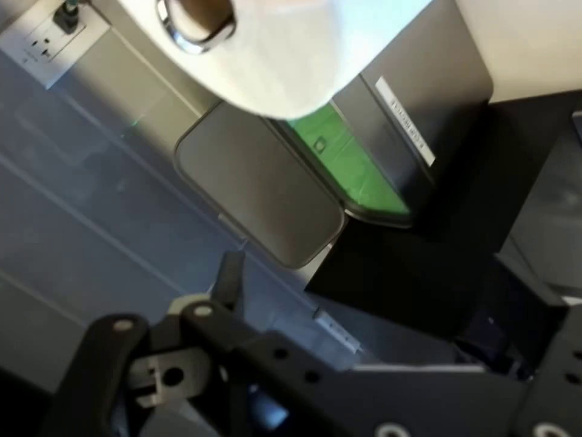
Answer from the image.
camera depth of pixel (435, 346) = 43.6 cm
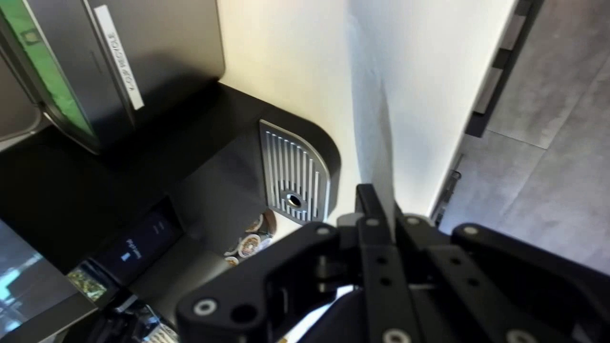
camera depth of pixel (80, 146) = 43.9 cm
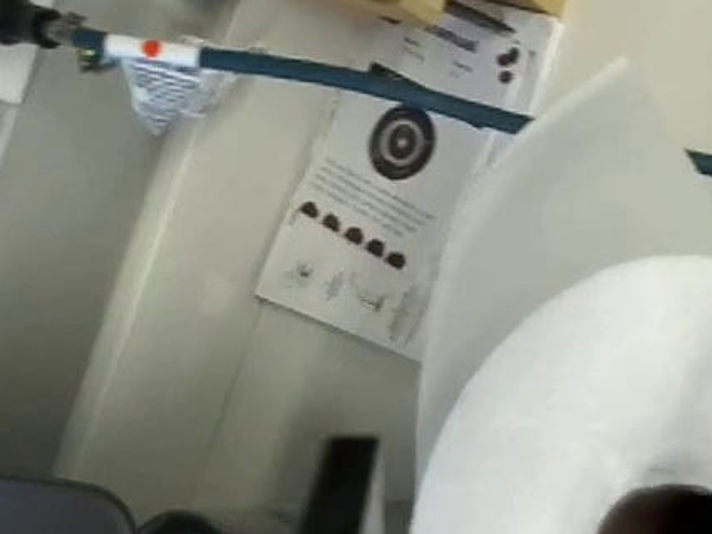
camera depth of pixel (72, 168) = 63.8 cm
